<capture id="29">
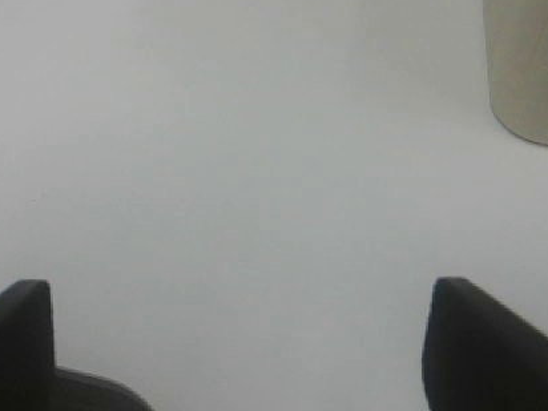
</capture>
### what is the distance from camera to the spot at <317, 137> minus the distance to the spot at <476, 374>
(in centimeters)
About 30.8 cm

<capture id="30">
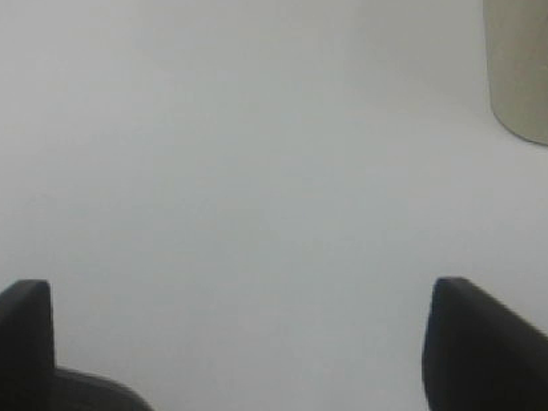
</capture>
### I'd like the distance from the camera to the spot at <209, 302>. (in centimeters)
About 35.3 cm

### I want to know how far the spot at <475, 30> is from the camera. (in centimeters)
About 46.5 cm

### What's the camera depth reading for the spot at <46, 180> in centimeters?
About 38.6 cm

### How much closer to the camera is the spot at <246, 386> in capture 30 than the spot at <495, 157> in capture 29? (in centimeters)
7.8 cm

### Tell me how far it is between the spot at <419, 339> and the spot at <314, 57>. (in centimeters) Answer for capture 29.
About 19.9 cm

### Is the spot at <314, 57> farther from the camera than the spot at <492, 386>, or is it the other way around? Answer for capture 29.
The spot at <314, 57>

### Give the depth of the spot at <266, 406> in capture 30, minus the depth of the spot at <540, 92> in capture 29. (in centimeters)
-5.5 cm

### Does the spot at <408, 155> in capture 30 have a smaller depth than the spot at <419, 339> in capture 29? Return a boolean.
False

